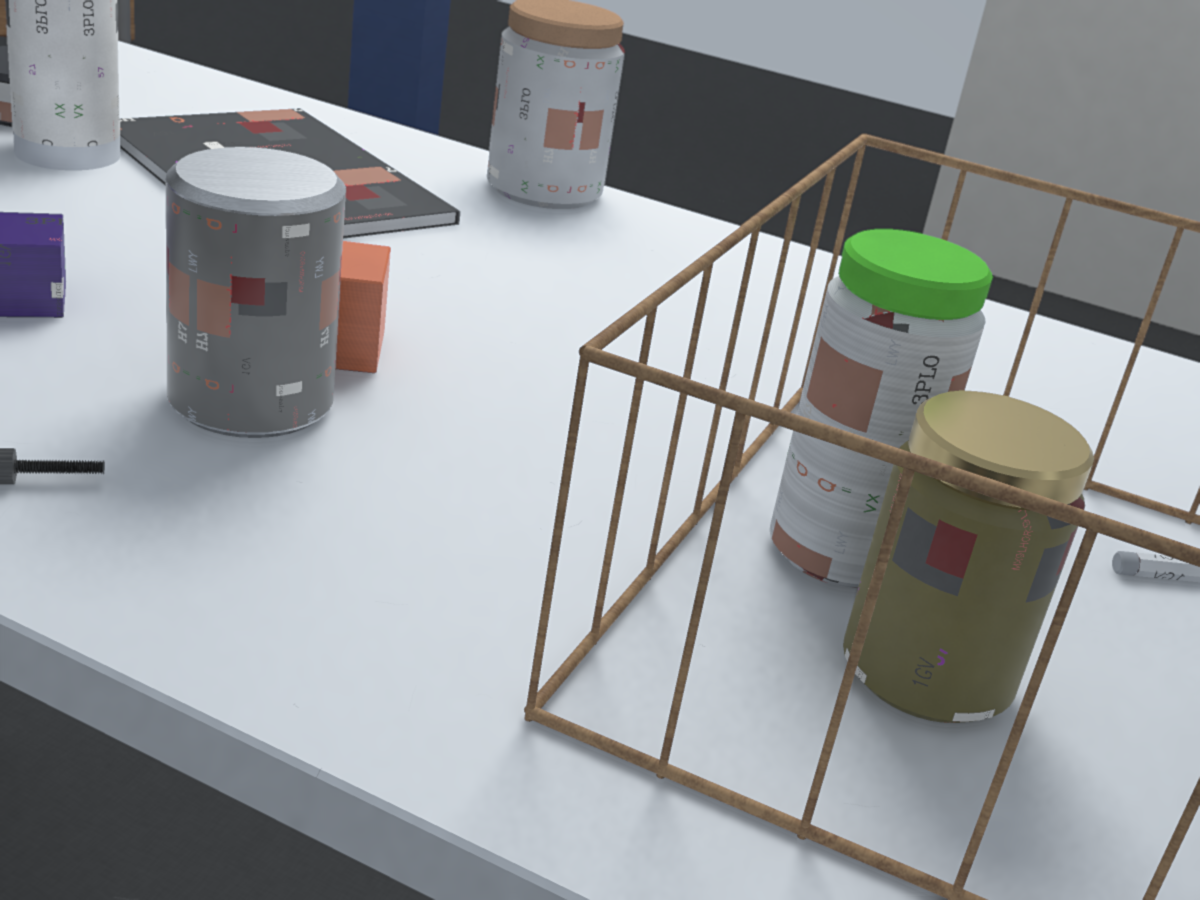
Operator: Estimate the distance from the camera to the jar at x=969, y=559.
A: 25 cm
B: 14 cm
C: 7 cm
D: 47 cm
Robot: D
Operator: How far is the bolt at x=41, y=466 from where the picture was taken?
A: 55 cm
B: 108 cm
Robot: A
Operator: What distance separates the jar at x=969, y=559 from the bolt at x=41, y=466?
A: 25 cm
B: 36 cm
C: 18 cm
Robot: B
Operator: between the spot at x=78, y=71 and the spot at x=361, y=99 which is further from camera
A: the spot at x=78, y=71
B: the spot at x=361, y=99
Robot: B
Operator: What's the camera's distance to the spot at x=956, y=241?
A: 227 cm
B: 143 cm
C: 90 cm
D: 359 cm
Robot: D
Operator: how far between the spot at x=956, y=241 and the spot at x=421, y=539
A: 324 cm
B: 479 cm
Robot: A
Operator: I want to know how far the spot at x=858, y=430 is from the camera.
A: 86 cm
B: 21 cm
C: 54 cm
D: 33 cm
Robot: C
